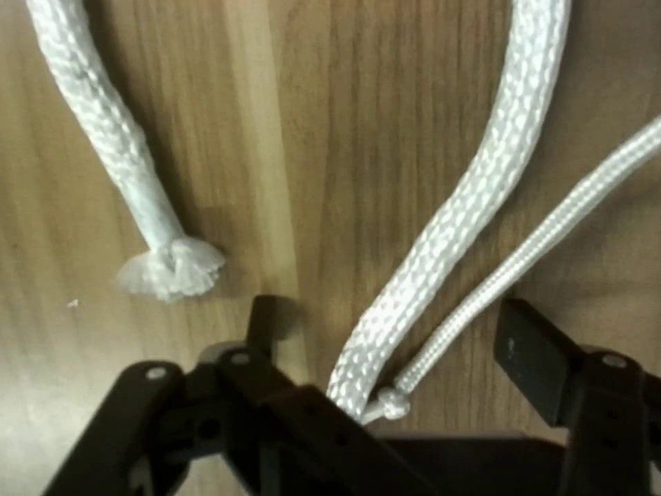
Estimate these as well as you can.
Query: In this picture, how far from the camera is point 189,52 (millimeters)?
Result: 142 millimeters
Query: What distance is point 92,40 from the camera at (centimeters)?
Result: 13.5 centimeters
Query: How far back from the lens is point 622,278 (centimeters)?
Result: 16.7 centimeters
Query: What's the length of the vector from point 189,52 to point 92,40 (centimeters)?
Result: 2.6 centimeters
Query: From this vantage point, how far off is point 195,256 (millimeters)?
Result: 148 millimeters
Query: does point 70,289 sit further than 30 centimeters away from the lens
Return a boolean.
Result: False
